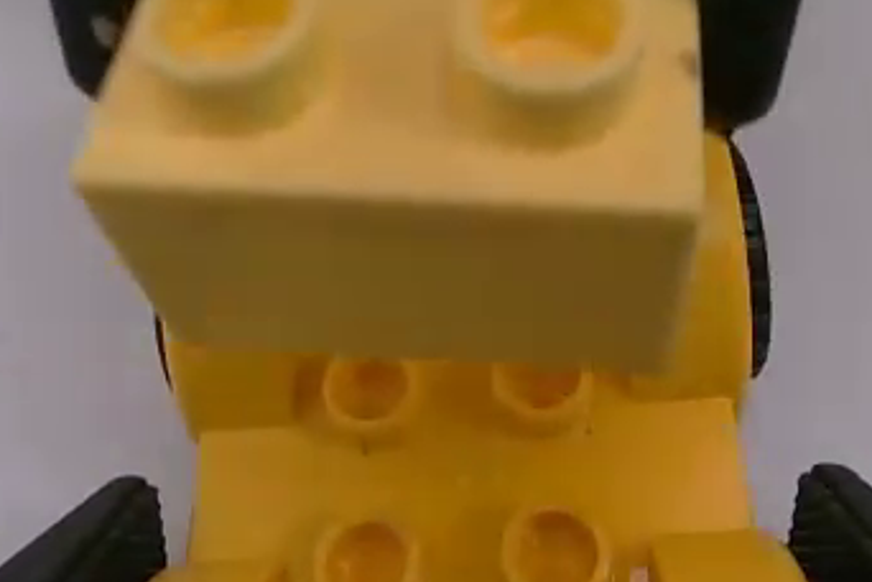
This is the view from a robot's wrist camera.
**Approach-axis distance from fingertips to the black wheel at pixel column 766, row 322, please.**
11 mm

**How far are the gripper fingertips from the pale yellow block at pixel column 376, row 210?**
57 mm

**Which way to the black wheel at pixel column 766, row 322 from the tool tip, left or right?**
Right

